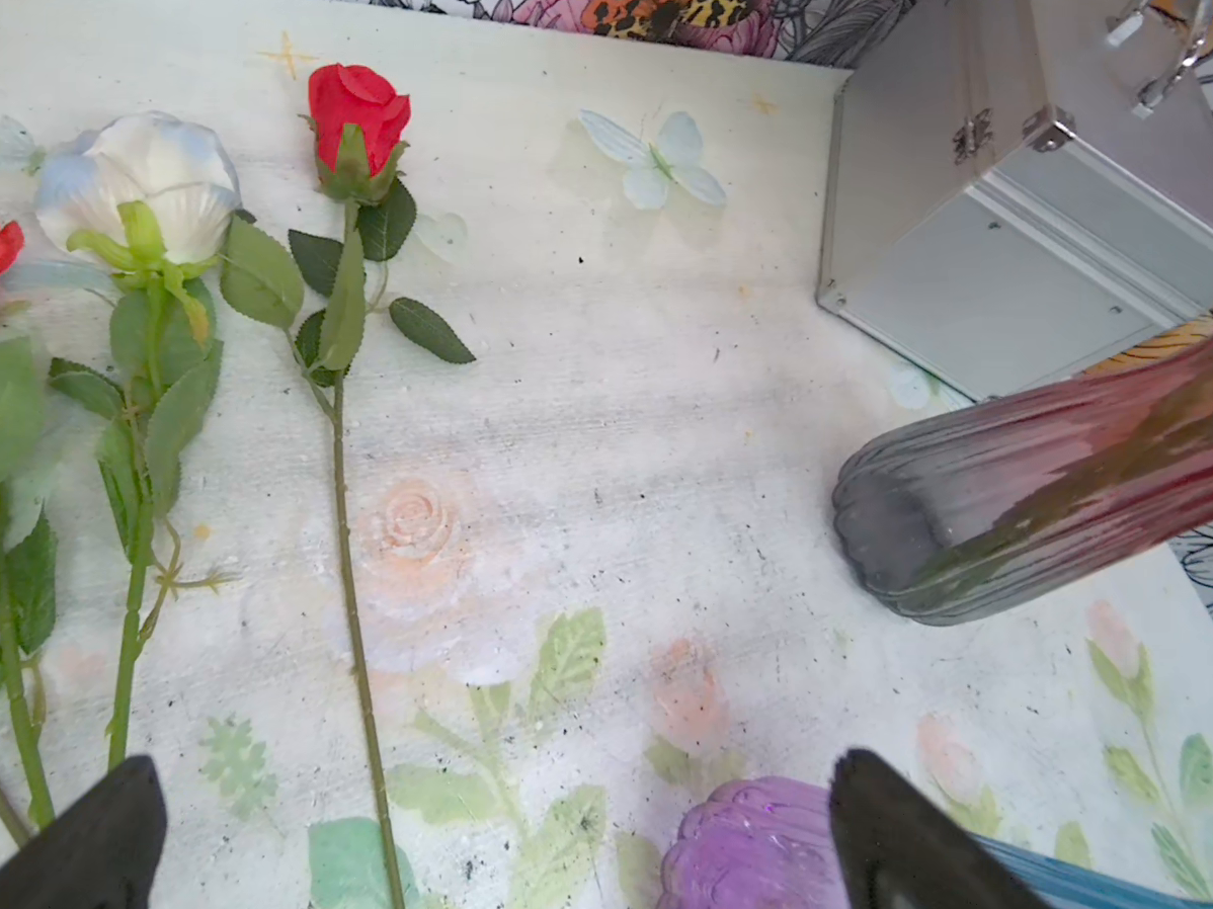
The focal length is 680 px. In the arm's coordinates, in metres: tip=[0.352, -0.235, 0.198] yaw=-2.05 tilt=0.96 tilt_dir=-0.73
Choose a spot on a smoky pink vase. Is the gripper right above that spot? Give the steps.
Smoky pink vase: pixel (1003, 495)
Spot straight below the gripper: (332, 776)
Error right in the image ≈ 0.295 m
Error up in the image ≈ 0.113 m
Image right, in the arm's axes = (cos(yaw), sin(yaw)) = (cos(-2.05), sin(-2.05)) = (-0.461, -0.887)
Image up, in the arm's axes = (-sin(yaw), cos(yaw)) = (0.887, -0.461)
Move = error right · image right + error up · image up = 0.295 · (-0.461, -0.887) + 0.113 · (0.887, -0.461) = (-0.036, -0.314) m
Goal = tip + move = (0.352, -0.235) + (-0.036, -0.314) = (0.316, -0.549) m
Length of the move = √((-0.036)² + (-0.314)²) = 0.316 m
Lined up (within 0.02 m)? 0.316 ≥ 0.02, so no
